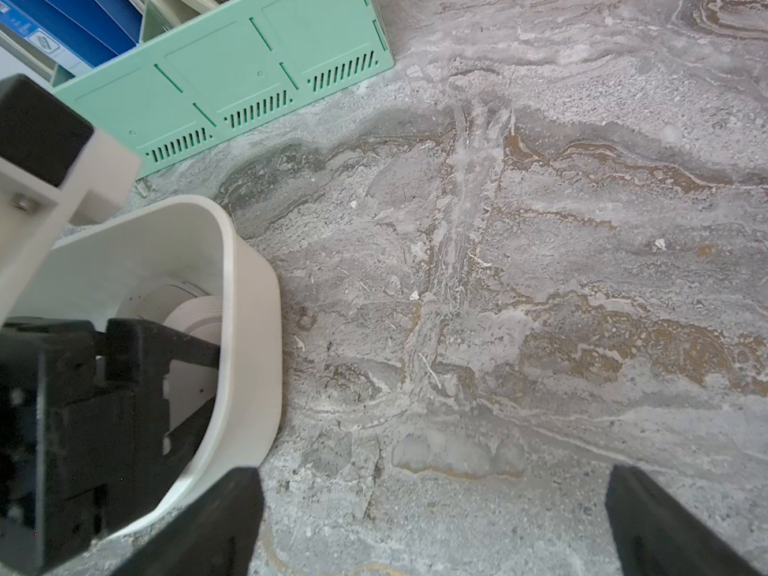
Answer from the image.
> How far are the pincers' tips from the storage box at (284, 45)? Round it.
approx 12 inches
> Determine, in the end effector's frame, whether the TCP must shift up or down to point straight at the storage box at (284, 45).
up
